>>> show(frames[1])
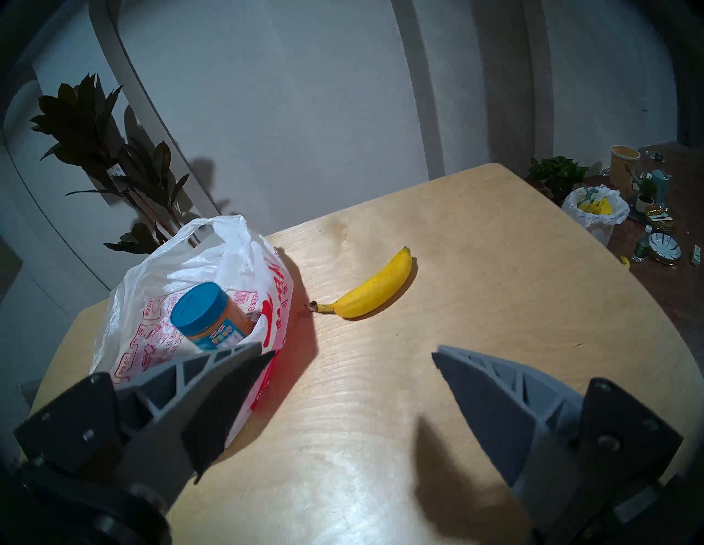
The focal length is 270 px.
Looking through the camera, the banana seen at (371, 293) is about 32.3 cm away.
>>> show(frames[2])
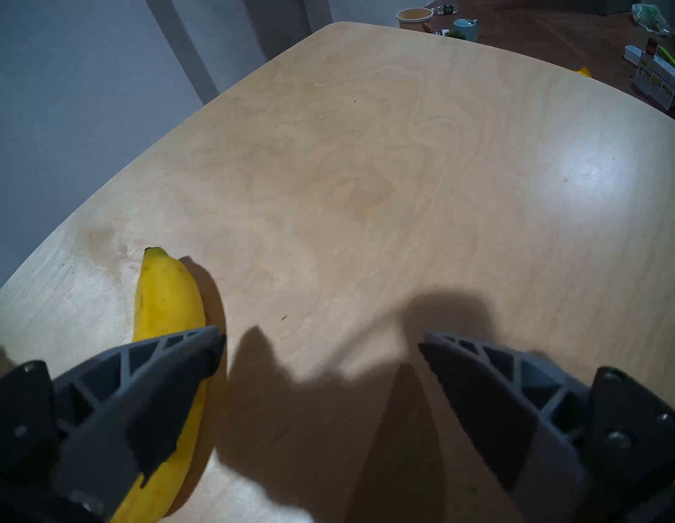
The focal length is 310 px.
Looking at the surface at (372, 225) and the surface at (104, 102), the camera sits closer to the surface at (372, 225).
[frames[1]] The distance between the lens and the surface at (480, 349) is 25.9 cm.
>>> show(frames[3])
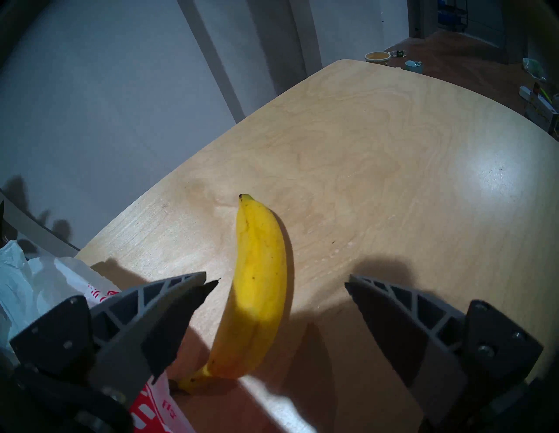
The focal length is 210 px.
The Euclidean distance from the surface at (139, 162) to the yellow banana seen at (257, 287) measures 140.5 cm.
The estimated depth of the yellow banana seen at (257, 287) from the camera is 12.1 cm.
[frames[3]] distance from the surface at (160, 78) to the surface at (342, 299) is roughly 119.9 cm
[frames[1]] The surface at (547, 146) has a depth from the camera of 143.5 cm.
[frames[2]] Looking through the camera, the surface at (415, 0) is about 170.4 cm away.
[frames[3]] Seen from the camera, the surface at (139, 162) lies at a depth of 120.4 cm.
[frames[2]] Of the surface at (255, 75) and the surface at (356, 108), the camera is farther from the surface at (255, 75).
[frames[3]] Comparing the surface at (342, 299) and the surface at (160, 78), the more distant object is the surface at (160, 78).
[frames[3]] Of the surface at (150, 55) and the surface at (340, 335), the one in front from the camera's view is the surface at (340, 335).
